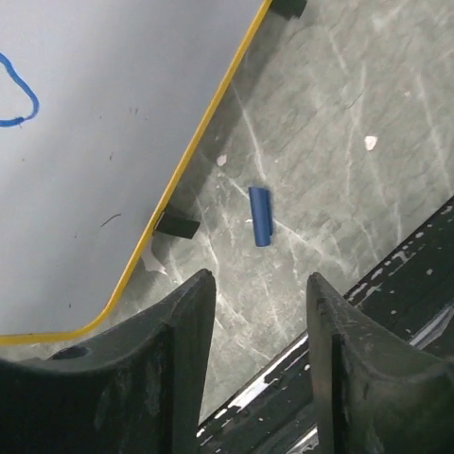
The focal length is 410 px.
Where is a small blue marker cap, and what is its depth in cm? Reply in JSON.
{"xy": [259, 194], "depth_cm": 28.1}
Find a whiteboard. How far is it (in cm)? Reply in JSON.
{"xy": [45, 96], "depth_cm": 17.7}
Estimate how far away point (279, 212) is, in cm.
29.3
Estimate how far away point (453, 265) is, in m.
0.31
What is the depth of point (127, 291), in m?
0.29
